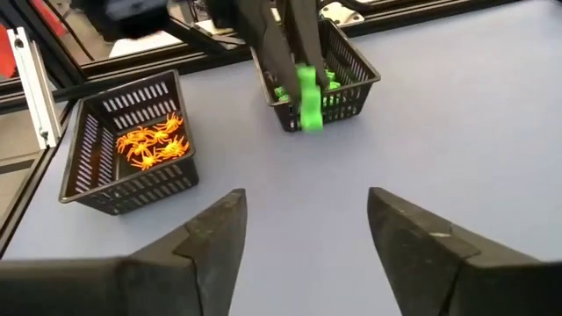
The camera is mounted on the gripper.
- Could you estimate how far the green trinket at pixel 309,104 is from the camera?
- Approx. 15.7 centimetres.
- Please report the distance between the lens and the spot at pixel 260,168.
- Approx. 28.6 centimetres.
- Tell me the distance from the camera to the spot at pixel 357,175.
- Approx. 26.5 centimetres.
